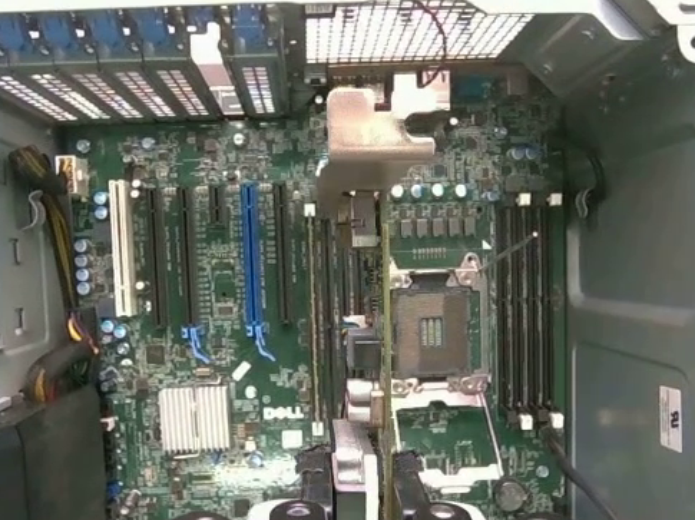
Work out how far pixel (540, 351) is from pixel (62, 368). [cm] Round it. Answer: about 29 centimeters
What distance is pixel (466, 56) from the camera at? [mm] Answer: about 331 millimeters
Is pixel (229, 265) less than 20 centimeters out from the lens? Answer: no
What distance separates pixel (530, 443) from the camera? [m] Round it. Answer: about 0.38 meters
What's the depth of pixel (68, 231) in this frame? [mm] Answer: about 350 millimeters
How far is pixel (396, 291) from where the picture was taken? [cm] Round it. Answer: about 37 centimeters
